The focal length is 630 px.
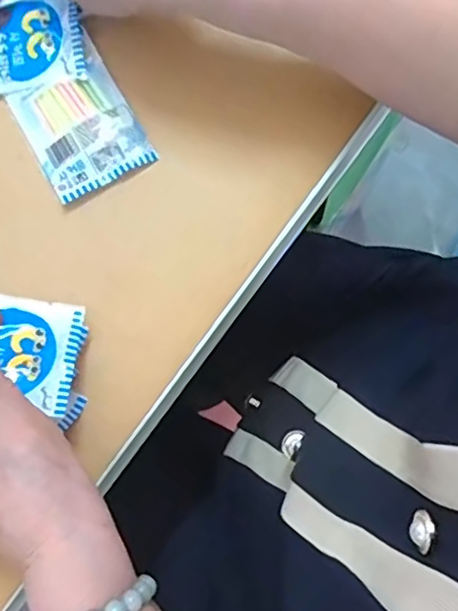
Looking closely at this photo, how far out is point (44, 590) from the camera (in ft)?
0.870

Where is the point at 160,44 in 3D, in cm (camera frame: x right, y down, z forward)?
(-4.4, -16.5, 40.7)

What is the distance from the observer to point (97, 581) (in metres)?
0.260

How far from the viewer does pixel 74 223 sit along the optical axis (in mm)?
383

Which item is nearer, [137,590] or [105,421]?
[137,590]

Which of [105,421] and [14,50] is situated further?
[14,50]

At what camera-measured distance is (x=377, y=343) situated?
41.0 cm

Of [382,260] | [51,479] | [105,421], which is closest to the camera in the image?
[51,479]

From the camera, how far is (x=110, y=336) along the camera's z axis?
1.218 ft

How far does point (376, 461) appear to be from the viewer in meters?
0.315

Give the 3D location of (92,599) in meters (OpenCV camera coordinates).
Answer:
(-0.058, 0.124, 0.259)

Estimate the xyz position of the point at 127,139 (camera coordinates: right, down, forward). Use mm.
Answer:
(-62, -102, 391)

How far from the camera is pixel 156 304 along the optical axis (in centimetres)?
37.7

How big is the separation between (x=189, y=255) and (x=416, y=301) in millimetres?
178

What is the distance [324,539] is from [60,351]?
16.9 cm

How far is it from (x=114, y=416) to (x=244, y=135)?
18.6 centimetres

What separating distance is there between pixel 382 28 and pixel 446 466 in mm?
217

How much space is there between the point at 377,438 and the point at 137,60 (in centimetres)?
27.4

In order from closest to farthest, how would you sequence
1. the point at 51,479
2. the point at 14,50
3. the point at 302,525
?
the point at 51,479
the point at 302,525
the point at 14,50

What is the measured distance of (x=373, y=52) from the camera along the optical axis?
334 mm

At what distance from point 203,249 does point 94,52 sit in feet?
0.478

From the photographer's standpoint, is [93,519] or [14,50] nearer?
[93,519]

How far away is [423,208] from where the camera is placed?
1.029 meters
